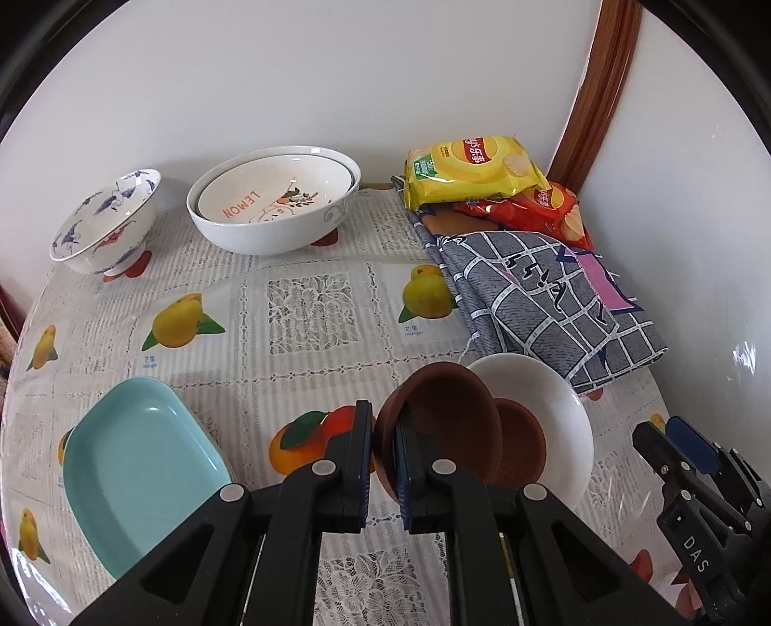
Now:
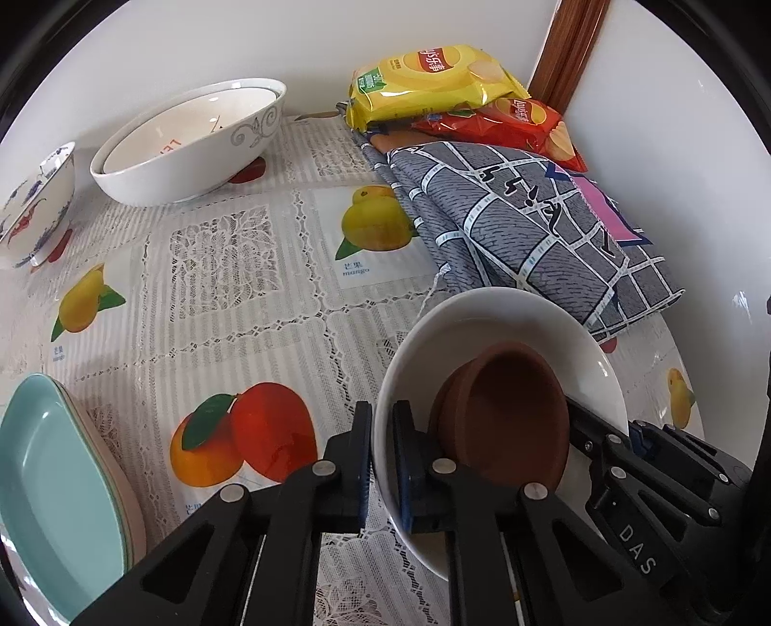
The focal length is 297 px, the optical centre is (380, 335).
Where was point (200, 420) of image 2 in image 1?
[297, 428]
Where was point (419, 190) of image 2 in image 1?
[461, 276]
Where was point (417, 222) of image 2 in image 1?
[457, 298]
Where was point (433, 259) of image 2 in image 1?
[467, 327]
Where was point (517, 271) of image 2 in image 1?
[524, 341]
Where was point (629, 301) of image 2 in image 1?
[615, 360]
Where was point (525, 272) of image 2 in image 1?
[529, 343]
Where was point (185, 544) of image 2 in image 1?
on the gripper
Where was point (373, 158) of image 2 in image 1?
[424, 238]
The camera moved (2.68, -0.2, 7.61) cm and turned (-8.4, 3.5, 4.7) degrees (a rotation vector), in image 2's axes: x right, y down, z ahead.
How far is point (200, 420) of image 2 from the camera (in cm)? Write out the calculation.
In image 1: (297, 428)
Lens distortion: too large to triangulate
Depth by eye ≈ 13.1 cm
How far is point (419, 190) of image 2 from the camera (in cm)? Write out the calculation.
In image 1: (461, 276)
Lens distortion: too large to triangulate
Depth by eye ≈ 18.3 cm
